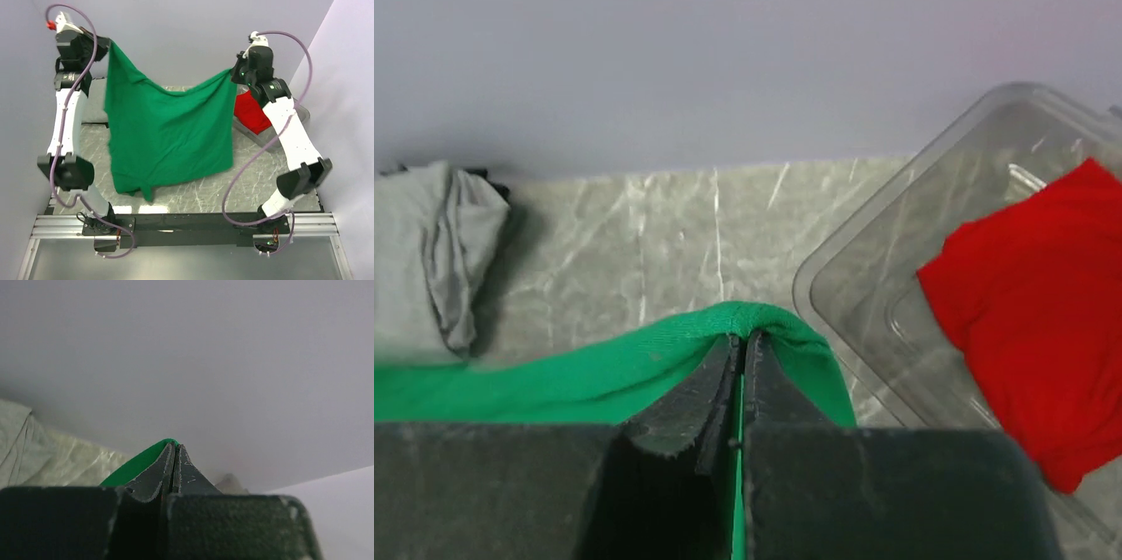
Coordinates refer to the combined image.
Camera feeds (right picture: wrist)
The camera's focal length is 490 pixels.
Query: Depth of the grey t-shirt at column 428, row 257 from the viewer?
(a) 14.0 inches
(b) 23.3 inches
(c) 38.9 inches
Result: b
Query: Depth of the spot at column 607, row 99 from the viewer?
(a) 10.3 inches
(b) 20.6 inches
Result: b
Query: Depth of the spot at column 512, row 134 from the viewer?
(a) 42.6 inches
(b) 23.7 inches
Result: b
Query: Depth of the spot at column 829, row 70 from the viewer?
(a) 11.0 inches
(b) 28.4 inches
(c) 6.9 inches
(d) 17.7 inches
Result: d
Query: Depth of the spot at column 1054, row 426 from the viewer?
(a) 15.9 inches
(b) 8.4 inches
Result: a
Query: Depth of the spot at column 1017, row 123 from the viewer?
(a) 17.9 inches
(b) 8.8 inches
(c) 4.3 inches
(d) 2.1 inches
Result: a
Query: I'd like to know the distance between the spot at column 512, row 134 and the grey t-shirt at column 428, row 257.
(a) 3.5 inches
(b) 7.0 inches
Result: b
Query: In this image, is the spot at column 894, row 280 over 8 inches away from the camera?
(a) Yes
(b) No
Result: a
